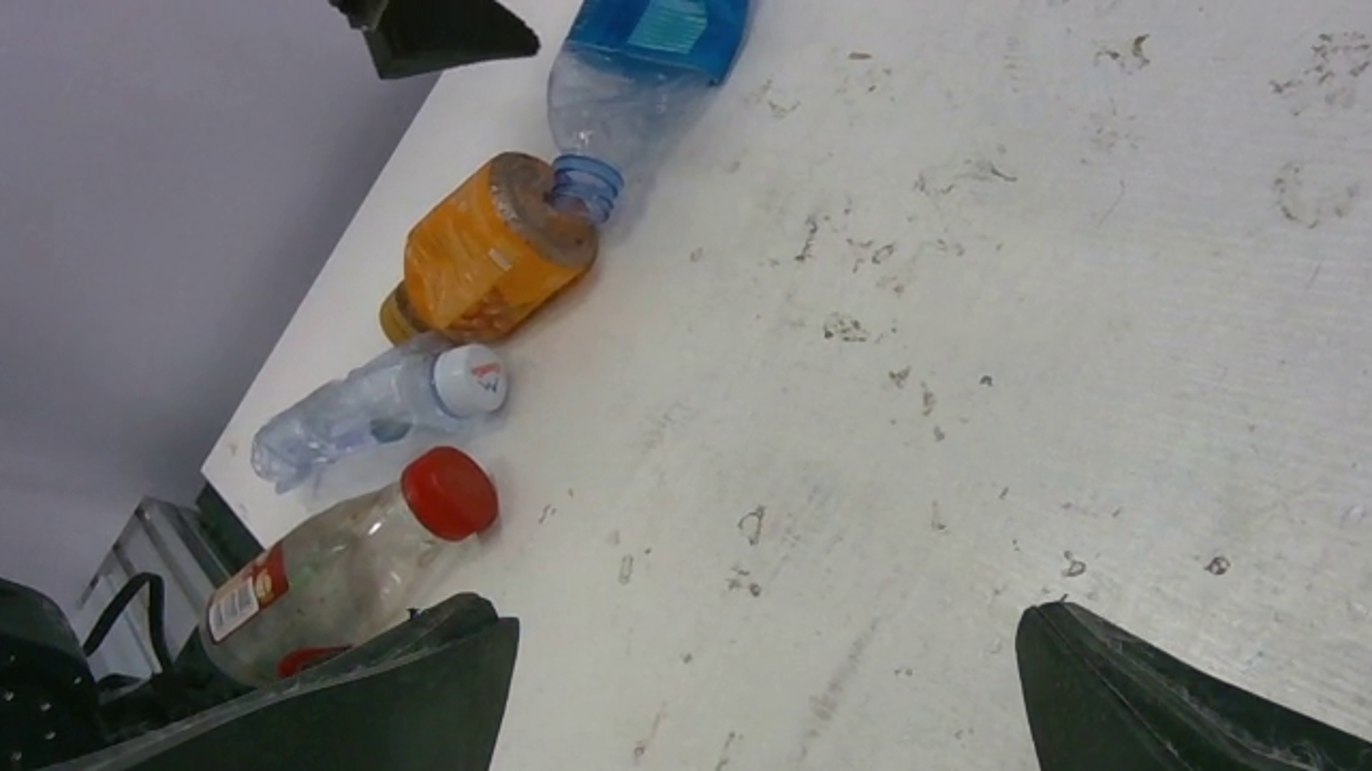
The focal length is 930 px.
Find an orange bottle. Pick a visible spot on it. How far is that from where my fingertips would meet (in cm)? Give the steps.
Where the fingertips would meet: at (762, 616), depth ≈ 14.9 cm
Orange bottle: at (496, 248), depth ≈ 41.5 cm
Forward = object depth − fingertip depth = 41.5 − 14.9 = 26.6 cm
Right of the fingertips ≈ -12.5 cm
Down from the fingertips ≈ -13.2 cm
Straight-line distance = √(forward² + right² + down²) = √(26.6² + (-12.5)² + (-13.2)²) = 32.2 cm
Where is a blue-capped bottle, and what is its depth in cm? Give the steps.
Position in the image: (652, 43)
Edge pixels: (558, 55), (692, 117)
Span in the image = √((692 − 558)² + (117 − 55)²) = 148 px
Physical span ≈ 7.2 cm
Depth = focal length × physical span / span in the image = 930 × 7.2 / 148 = 45.2 cm
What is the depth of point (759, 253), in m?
0.38
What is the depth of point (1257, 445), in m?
0.24
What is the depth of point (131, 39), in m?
0.56
